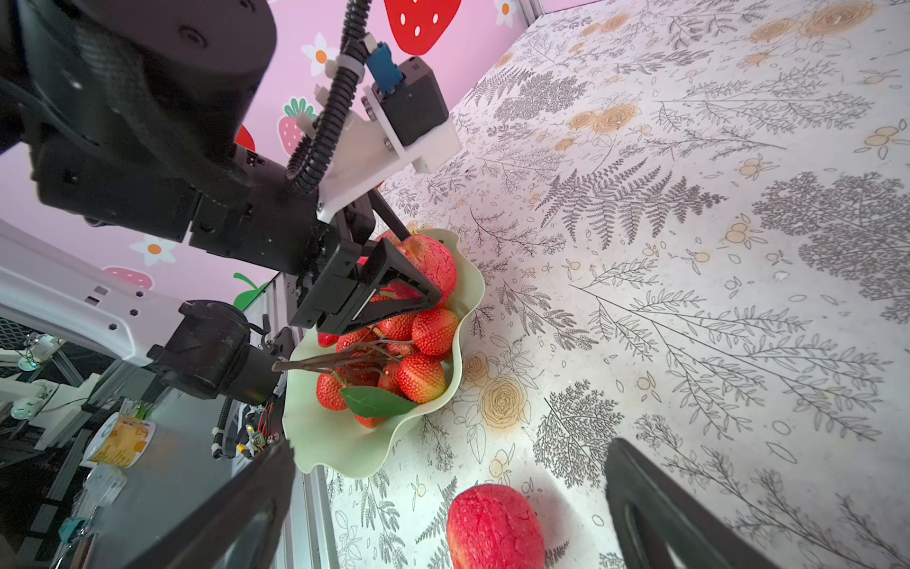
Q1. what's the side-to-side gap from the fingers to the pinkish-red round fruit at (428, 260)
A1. 0.014 m to the left

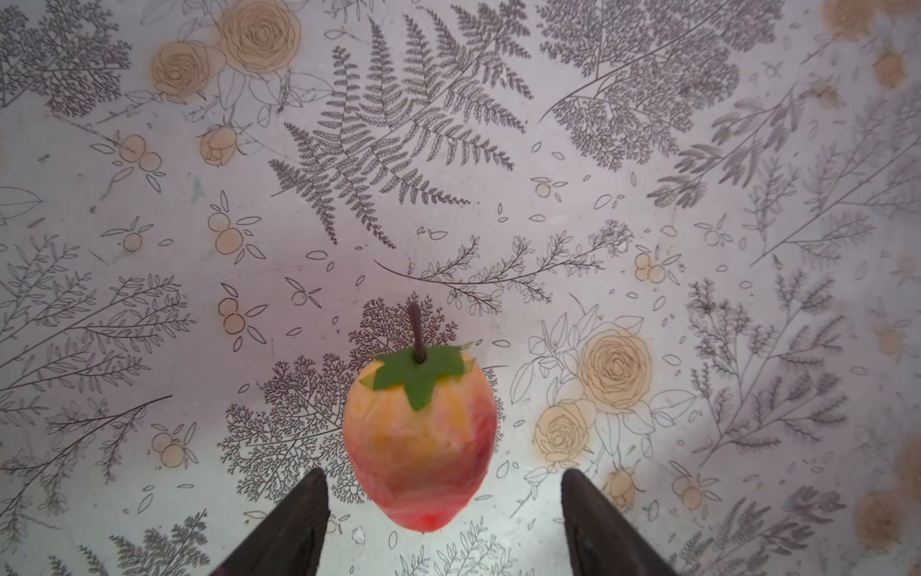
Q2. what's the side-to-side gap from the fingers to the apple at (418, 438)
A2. 0.010 m to the left

